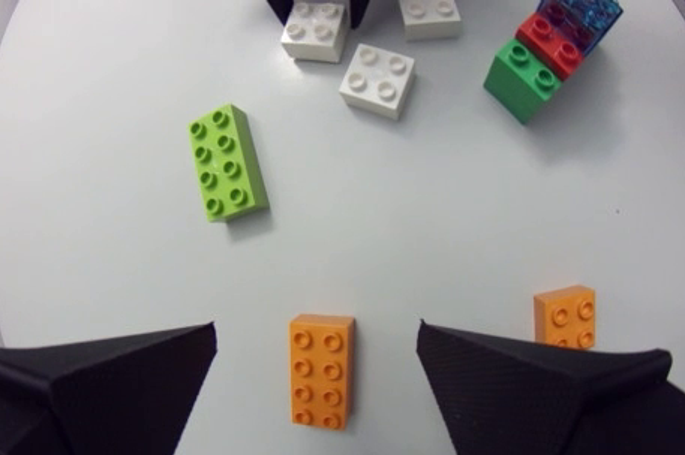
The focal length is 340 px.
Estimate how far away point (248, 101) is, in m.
0.196
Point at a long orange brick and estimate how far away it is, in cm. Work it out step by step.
Pixel: (323, 371)
Opposite edges: (289, 371), (351, 373)
Span in pixels = √((351 - 289)² + (373 - 371)²) = 62 px
Real span ≈ 3.2 cm
Depth = focal length × real span / span in pixels = 340 × 3.2 / 62 = 17.5 cm
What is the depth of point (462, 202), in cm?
16.4
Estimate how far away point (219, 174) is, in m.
0.182
